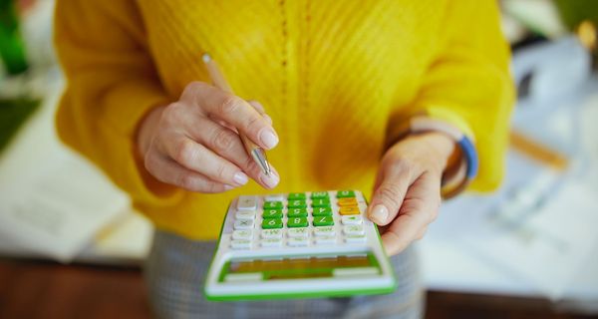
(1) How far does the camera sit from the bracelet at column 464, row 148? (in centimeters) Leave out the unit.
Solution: 62.2
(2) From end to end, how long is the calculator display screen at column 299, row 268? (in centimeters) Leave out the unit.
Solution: 9.2
